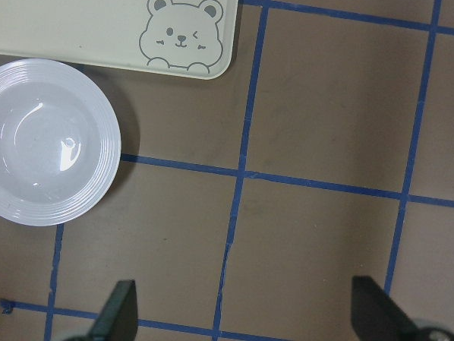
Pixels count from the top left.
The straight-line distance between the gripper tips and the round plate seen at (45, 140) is 43 cm.
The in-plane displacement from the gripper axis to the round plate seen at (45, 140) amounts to 25 cm to the left and 5 cm up.
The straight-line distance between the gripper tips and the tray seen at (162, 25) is 41 cm.
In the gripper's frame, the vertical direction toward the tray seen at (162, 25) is up.
